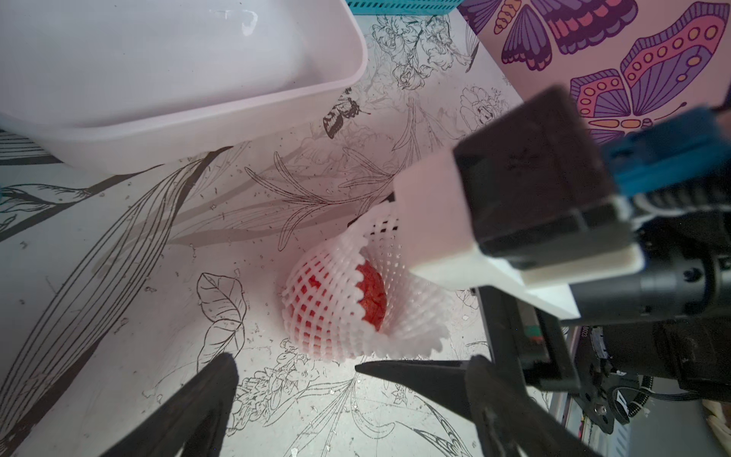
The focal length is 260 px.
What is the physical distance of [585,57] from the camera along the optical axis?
0.433 meters

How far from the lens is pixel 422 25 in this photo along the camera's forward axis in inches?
15.54

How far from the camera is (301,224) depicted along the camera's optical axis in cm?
22.4

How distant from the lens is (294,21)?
267mm

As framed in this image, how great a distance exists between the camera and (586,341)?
13.42 inches

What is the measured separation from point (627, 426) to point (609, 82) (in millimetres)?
488

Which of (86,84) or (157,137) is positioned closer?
(157,137)

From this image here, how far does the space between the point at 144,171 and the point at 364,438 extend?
0.814 ft

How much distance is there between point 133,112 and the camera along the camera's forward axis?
0.188 m

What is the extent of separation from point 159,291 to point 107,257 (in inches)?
1.42

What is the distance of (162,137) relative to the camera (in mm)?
146

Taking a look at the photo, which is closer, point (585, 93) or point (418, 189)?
point (418, 189)

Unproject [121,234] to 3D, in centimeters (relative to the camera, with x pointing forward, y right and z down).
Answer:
(16.8, -15.3, 0.6)

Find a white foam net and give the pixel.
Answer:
[324, 309]

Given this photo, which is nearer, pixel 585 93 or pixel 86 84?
pixel 86 84

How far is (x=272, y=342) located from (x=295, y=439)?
6.3cm

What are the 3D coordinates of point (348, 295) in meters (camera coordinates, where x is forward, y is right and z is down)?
(0.146, -0.003, 0.038)

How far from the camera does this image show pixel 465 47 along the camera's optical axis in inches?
17.02
